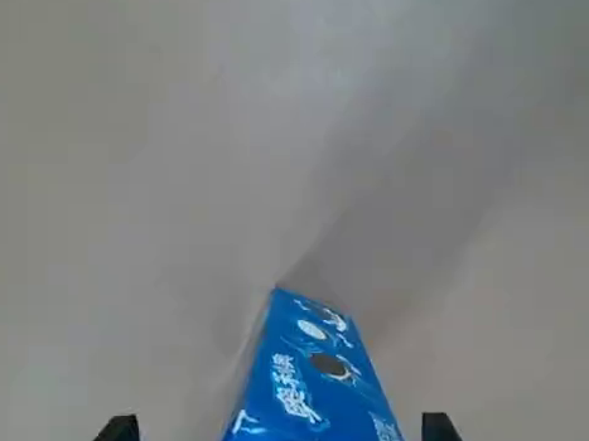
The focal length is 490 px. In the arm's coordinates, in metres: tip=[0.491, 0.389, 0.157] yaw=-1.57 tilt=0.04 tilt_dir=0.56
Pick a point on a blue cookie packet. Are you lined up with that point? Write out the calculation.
Blue cookie packet: pixel (317, 402)
Going straight down, the gripper lands at: (285, 417)
Error right in the image ≈ 0.010 m
Error up in the image ≈ 0.006 m
Image right, in the arm's axes = (cos(yaw), sin(yaw)) = (cos(-1.57), sin(-1.57)) = (0.001, -1.000)
Image up, in the arm's axes = (-sin(yaw), cos(yaw)) = (1.000, 0.001)
Move = error right × image right + error up × image up = 0.010 × (0.001, -1.000) + 0.006 × (1.000, 0.001) = (0.006, -0.010) m
New position = tip + move = (0.491, 0.389) + (0.006, -0.010) = (0.497, 0.379) m
Distance to move = √(0.006² + (-0.010)²) = 0.012 m
Lined up (within 0.02 m)? 0.012 < 0.02, so yes
